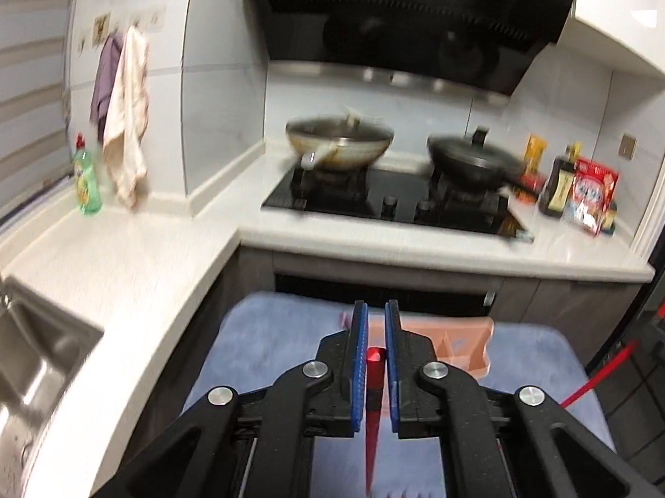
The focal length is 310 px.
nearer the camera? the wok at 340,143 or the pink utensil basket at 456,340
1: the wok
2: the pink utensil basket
2: the pink utensil basket
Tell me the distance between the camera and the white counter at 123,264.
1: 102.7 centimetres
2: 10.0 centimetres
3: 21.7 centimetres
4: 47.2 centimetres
4: 47.2 centimetres
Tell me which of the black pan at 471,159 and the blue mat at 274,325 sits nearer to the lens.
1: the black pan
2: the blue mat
2: the blue mat
